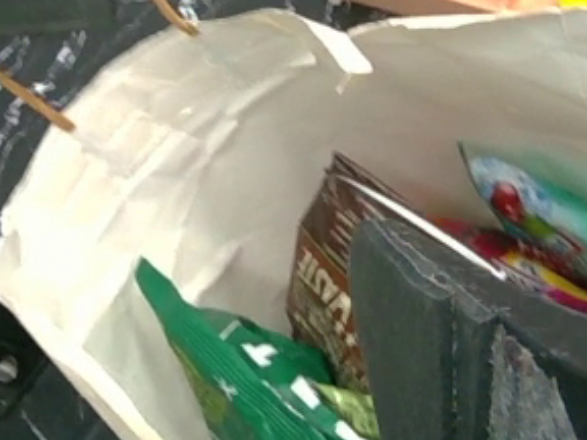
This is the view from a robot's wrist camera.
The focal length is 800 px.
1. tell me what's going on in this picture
it's a view down into an open pale bag with several colourful packages inside, including a green one and a brown one with lettering. a dark, worn-looking gripper finger reaches in from the lower right. the bag seems to be sitting on a dark surface with white marbled streaks.
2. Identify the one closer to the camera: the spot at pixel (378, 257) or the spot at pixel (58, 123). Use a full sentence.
Weighing the spot at pixel (378, 257) against the spot at pixel (58, 123) for camera distance, the nearer is the spot at pixel (378, 257).
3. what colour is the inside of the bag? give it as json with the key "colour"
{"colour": "white"}
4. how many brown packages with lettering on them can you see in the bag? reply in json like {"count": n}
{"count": 1}
